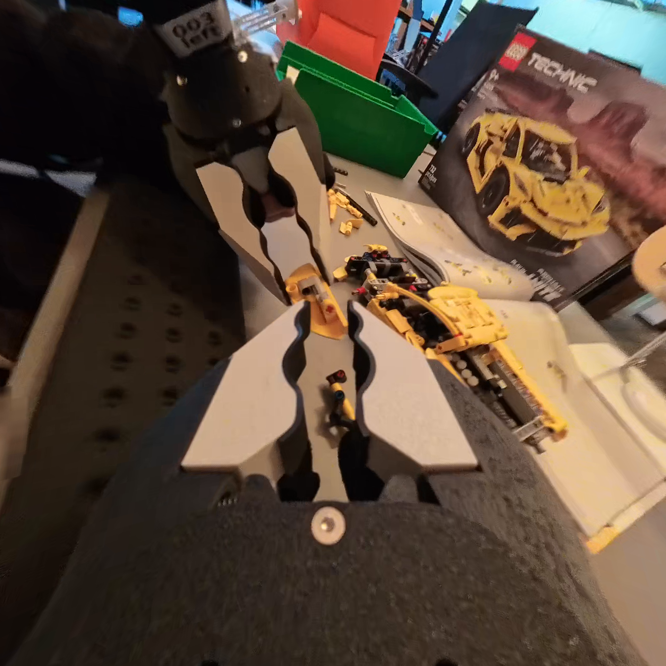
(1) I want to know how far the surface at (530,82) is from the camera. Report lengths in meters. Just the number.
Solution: 0.440
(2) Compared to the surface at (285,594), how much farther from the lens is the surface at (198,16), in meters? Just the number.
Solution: 0.107
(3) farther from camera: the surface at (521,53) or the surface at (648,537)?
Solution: surface at (521,53)
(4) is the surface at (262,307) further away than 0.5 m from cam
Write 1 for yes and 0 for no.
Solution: 0
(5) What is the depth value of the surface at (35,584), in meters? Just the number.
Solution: 0.098
